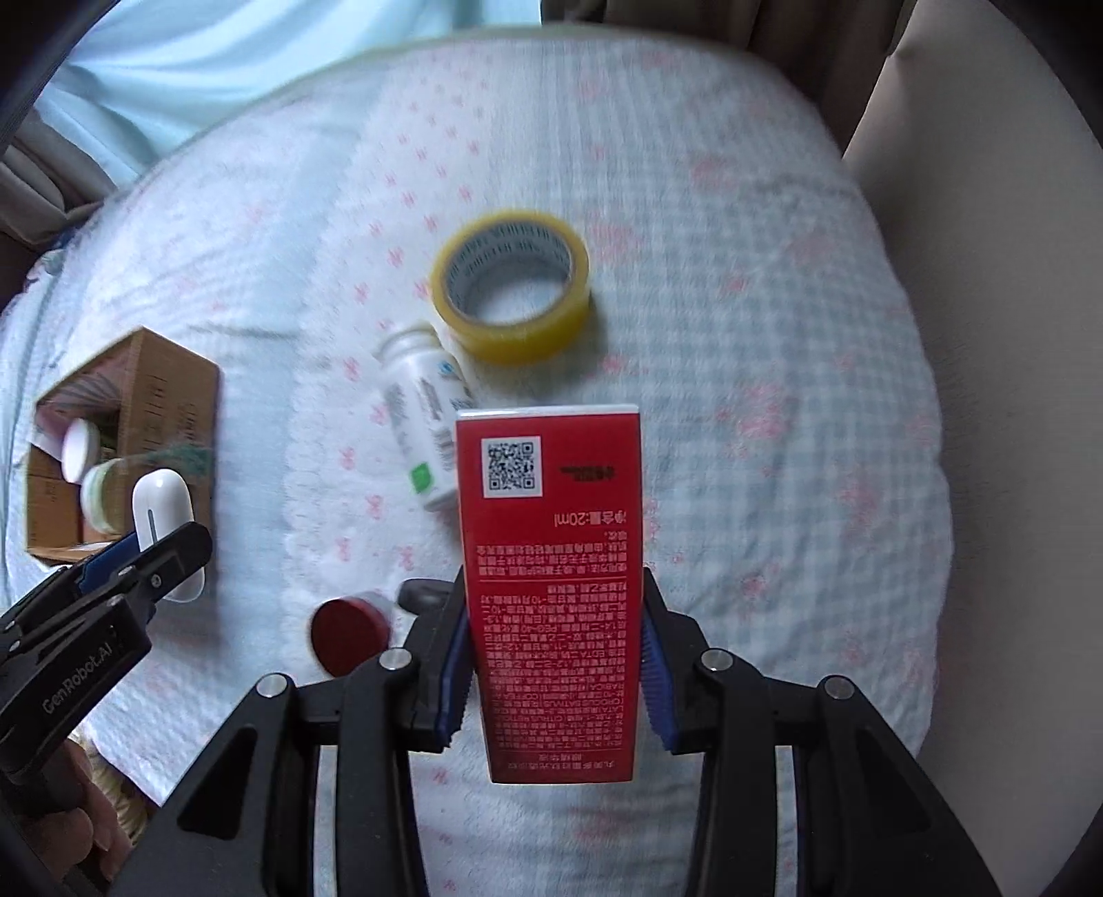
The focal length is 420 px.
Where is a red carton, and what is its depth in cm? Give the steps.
Pixel: (551, 552)
Edge pixels: (466, 600), (642, 593)
Apparent size = √((642 − 466)² + (600 − 593)²) = 176 px
Actual size ≈ 3.7 cm
Depth = focal length × actual size / apparent size = 420 × 3.7 / 176 = 8.8 cm
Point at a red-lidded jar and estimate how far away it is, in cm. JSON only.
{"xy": [347, 632], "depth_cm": 20.2}
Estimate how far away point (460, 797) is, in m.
0.211
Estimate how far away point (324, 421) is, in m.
0.256
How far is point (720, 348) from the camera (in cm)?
24.2
